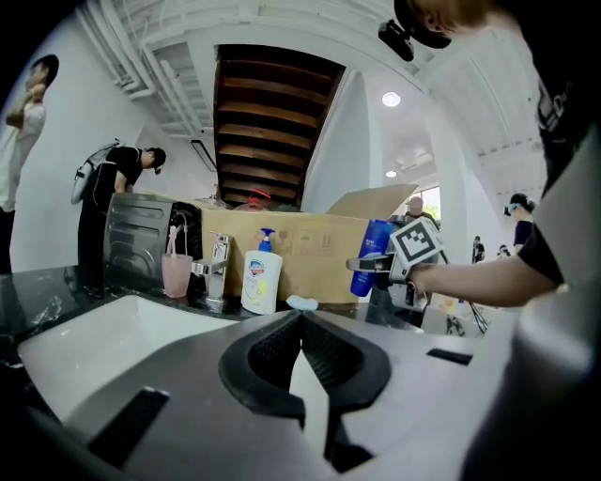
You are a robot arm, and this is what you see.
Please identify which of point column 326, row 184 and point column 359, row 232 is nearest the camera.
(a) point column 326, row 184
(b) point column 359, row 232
(b) point column 359, row 232
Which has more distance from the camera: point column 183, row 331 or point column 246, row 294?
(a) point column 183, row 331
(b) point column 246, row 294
(b) point column 246, row 294
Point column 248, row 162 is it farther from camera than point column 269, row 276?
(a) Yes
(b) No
(a) Yes
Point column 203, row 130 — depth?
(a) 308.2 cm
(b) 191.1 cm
(b) 191.1 cm
